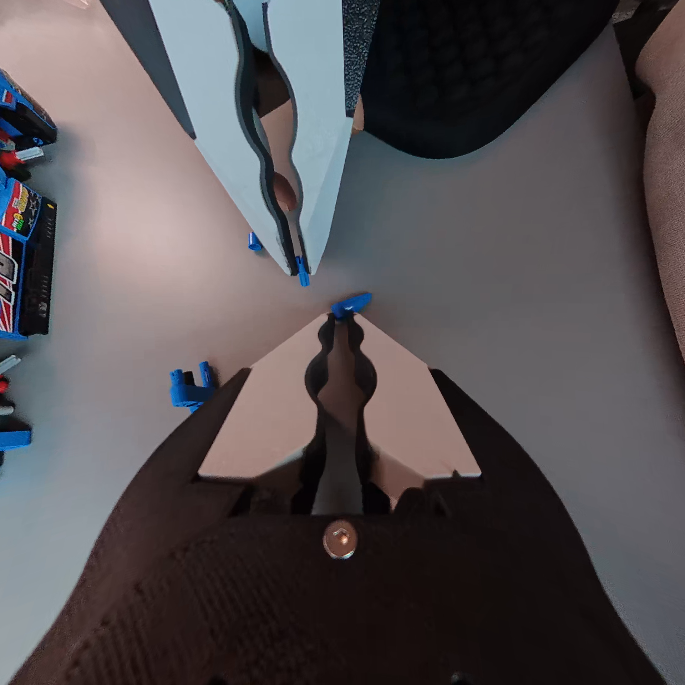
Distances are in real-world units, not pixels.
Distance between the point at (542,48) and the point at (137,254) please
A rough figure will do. The direct distance between the point at (542,48) and the point at (137,254) works out to 0.27 metres.
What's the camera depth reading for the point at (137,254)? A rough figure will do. The point at (137,254) has a depth from the camera of 0.18 metres.
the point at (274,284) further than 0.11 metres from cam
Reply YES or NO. YES
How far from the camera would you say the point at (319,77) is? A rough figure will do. The distance from the camera to the point at (319,77) comes out to 0.10 metres.
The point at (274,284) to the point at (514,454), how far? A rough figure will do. The real-world distance between the point at (274,284) and the point at (514,454) is approximately 0.14 metres.
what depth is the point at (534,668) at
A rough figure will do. The photo places the point at (534,668) at a depth of 0.04 metres.
